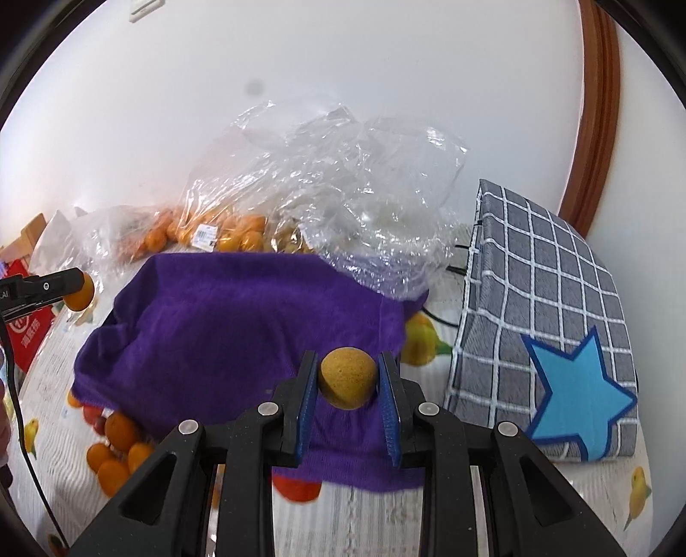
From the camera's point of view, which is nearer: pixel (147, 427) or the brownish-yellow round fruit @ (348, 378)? brownish-yellow round fruit @ (348, 378)
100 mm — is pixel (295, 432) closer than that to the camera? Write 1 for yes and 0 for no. 1
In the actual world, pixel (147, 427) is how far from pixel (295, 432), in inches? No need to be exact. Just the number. 8
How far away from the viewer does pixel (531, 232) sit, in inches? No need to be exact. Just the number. 11
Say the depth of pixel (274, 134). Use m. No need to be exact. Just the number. 0.33
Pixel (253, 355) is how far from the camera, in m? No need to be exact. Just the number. 0.23
